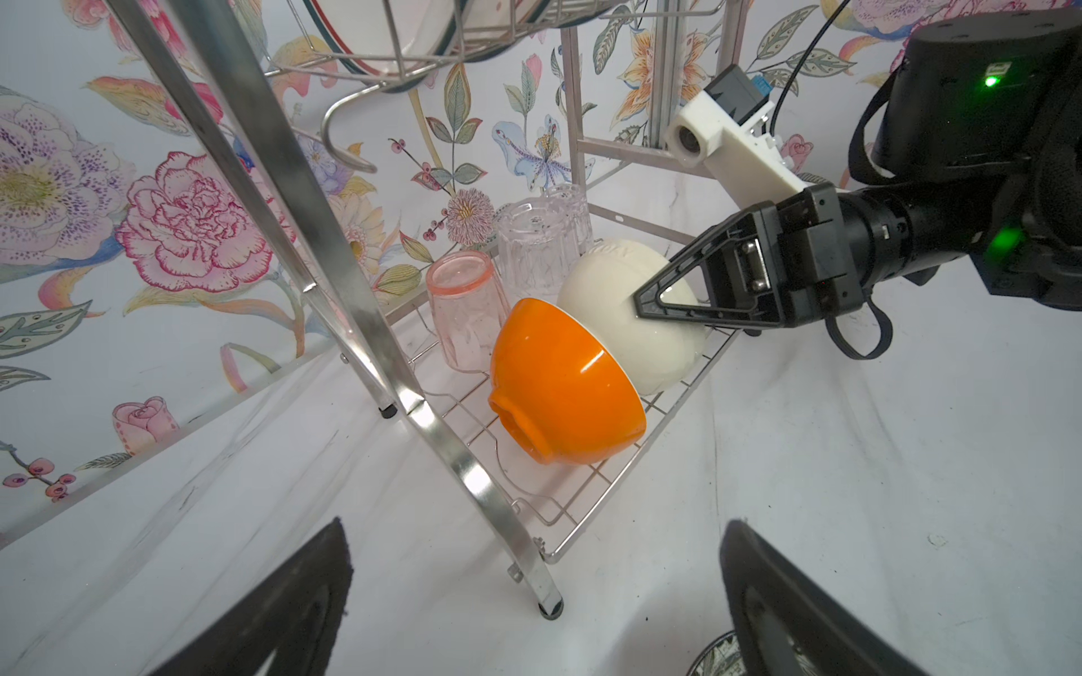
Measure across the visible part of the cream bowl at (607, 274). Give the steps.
Real span: about 10.3 cm
Edges: (585, 253), (692, 369)
Apparent span = sqrt((692 - 585)^2 + (369 - 253)^2) = 158 px
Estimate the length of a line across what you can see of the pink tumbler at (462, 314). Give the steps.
Real span: about 6.3 cm
Edges: (434, 323), (508, 302)
Apparent span = sqrt((508 - 434)^2 + (323 - 302)^2) = 77 px
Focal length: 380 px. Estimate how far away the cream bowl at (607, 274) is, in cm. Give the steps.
Depth = focal length * real span / apparent span = 380 * 10.3 / 158 = 24.8 cm
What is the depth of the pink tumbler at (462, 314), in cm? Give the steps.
Depth = focal length * real span / apparent span = 380 * 6.3 / 77 = 31.1 cm
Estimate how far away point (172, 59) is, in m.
0.200
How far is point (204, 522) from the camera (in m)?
0.330
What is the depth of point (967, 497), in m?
0.261
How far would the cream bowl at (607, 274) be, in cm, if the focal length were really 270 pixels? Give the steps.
Depth = focal length * real span / apparent span = 270 * 10.3 / 158 = 17.6 cm
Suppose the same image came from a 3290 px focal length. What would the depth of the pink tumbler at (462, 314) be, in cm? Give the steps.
Depth = focal length * real span / apparent span = 3290 * 6.3 / 77 = 269.2 cm
